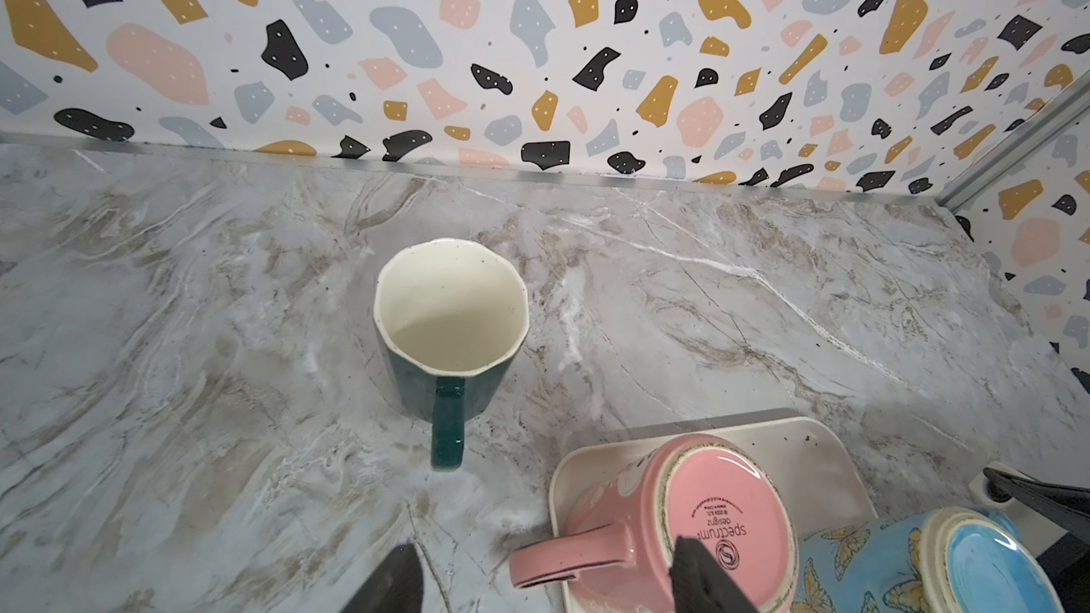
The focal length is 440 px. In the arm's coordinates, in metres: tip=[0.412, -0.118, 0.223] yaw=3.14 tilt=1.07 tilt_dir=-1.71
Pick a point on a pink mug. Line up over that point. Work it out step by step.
Pink mug: at (694, 490)
Spot straight below the gripper: (464, 611)
Gap right in the image ≈ 0.097 m
Gap up in the image ≈ 0.042 m
Image right, in the arm's axes = (cos(yaw), sin(yaw)) = (cos(3.14), sin(3.14)) = (-1.000, 0.002)
Image up, in the arm's axes = (-sin(yaw), cos(yaw)) = (-0.002, -1.000)
Move = gap right · image right + gap up · image up = 0.097 · (-1.000, 0.002) + 0.042 · (-0.002, -1.000) = (-0.097, -0.042) m
Target = tip + move = (0.412, -0.118) + (-0.097, -0.042) = (0.315, -0.160) m
Distance to move = √((-0.097)² + (-0.042)²) = 0.106 m
Lined up already (within 0.02 m)? 0.106 ≥ 0.02, so no
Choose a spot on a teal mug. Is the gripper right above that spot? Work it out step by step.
Teal mug: at (452, 293)
Spot straight below the gripper: (464, 611)
Gap right in the image ≈ -0.030 m
Gap up in the image ≈ 0.158 m
Image right, in the arm's axes = (cos(yaw), sin(yaw)) = (cos(3.14), sin(3.14)) = (-1.000, 0.002)
Image up, in the arm's axes = (-sin(yaw), cos(yaw)) = (-0.002, -1.000)
Move = gap right · image right + gap up · image up = -0.030 · (-1.000, 0.002) + 0.158 · (-0.002, -1.000) = (0.030, -0.158) m
Target = tip + move = (0.412, -0.118) + (0.030, -0.158) = (0.442, -0.276) m
Distance to move = √(0.030² + (-0.158)²) = 0.161 m
Lined up (within 0.02 m)? 0.161 ≥ 0.02, so no
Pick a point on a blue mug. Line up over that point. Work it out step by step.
Blue mug: at (927, 601)
Spot straight below the gripper: (464, 611)
Gap right in the image ≈ 0.230 m
Gap up in the image ≈ 0.000 m
Image right, in the arm's axes = (cos(yaw), sin(yaw)) = (cos(3.14), sin(3.14)) = (-1.000, 0.002)
Image up, in the arm's axes = (-sin(yaw), cos(yaw)) = (-0.002, -1.000)
Move = gap right · image right + gap up · image up = 0.230 · (-1.000, 0.002) + 0.000 · (-0.002, -1.000) = (-0.230, 0.000) m
Target = tip + move = (0.412, -0.118) + (-0.230, 0.000) = (0.182, -0.118) m
Distance to move = √((-0.230)² + 0.000²) = 0.230 m
Lined up already (within 0.02 m)? 0.230 ≥ 0.02, so no
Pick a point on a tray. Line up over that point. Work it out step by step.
Tray: at (793, 447)
Spot straight below the gripper: (464, 611)
Gap right in the image ≈ 0.270 m
Gap up in the image ≈ 0.110 m
Image right, in the arm's axes = (cos(yaw), sin(yaw)) = (cos(3.14), sin(3.14)) = (-1.000, 0.002)
Image up, in the arm's axes = (-sin(yaw), cos(yaw)) = (-0.002, -1.000)
Move = gap right · image right + gap up · image up = 0.270 · (-1.000, 0.002) + 0.110 · (-0.002, -1.000) = (-0.270, -0.109) m
Target = tip + move = (0.412, -0.118) + (-0.270, -0.109) = (0.142, -0.227) m
Distance to move = √((-0.270)² + (-0.109)²) = 0.291 m
Lined up already (within 0.02 m)? 0.291 ≥ 0.02, so no
